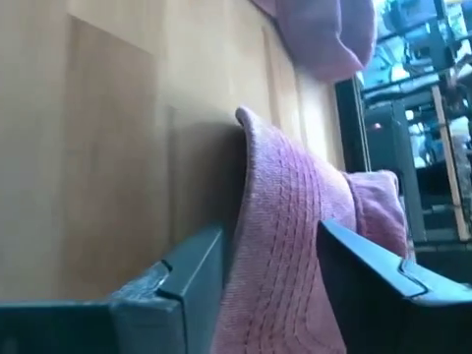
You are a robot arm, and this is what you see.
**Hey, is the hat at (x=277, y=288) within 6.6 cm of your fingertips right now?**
Yes.

